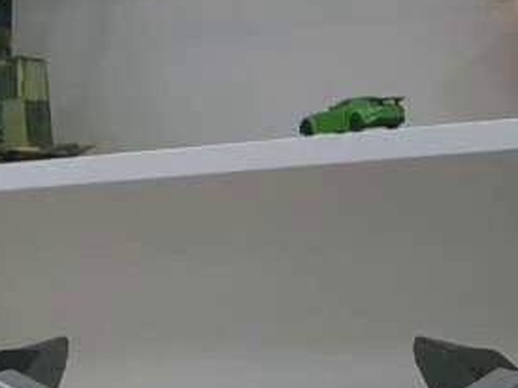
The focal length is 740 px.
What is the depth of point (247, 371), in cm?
71.9
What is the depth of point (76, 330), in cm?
75.1
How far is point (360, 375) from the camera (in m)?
0.698
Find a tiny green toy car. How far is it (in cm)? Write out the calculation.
Location: (358, 113)
Endpoints: (306, 118), (404, 110)
Apparent size = sqrt((404 - 306)^2 + (118 - 110)^2) = 98 px
Actual size: about 7.0 cm
Distance = focal length * actual size / apparent size = 740 * 7.0 / 98 = 52.9 cm
